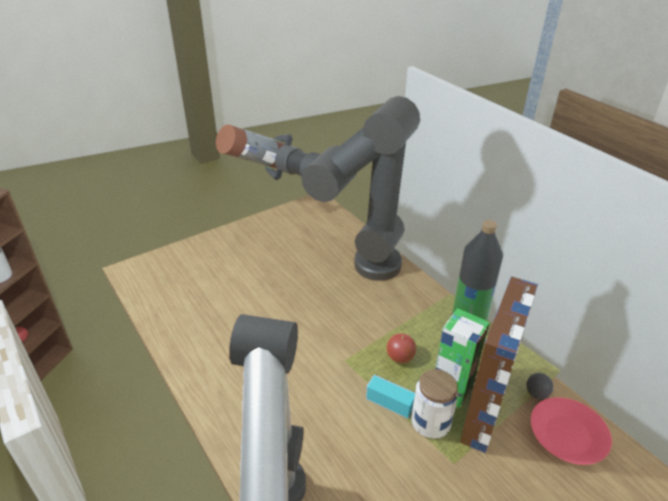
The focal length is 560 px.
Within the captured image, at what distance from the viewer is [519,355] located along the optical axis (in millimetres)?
1328

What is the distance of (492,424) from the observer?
106.5 centimetres

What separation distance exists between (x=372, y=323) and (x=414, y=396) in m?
0.27

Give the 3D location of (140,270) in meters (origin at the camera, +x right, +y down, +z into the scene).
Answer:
(-0.541, 0.056, 1.561)

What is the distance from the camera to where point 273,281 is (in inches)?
60.16

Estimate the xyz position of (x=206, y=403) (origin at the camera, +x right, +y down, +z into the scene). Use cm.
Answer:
(-27.5, 33.1, 121.4)

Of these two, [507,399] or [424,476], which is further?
[507,399]

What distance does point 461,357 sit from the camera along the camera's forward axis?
3.690 ft

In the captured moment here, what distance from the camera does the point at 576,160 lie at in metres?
1.44

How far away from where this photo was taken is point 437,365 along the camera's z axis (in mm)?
1178

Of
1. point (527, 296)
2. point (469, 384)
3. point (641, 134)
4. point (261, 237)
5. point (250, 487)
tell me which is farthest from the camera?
point (641, 134)

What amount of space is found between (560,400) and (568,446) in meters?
0.10

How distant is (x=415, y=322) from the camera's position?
1.41 meters

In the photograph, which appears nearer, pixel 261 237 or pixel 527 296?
pixel 527 296

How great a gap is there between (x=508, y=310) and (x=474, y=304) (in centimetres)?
28.5

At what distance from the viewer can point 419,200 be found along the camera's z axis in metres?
2.05

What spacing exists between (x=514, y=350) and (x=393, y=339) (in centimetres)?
37.9
